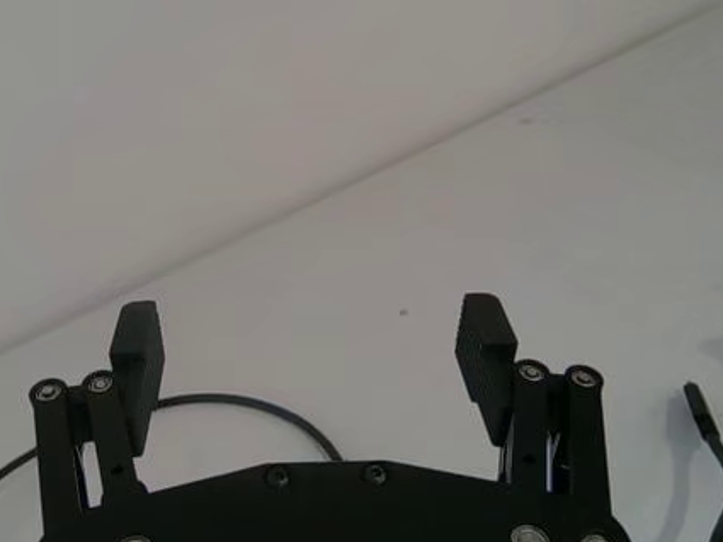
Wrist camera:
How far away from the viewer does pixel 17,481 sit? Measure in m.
That's 0.417 m.

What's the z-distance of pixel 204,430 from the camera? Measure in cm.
Approximately 44.0 cm.

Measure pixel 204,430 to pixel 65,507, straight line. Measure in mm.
The distance is about 321 mm.

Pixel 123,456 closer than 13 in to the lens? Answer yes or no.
Yes

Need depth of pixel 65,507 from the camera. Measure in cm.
About 12.8 cm from the camera.

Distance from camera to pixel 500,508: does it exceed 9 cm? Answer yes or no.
Yes

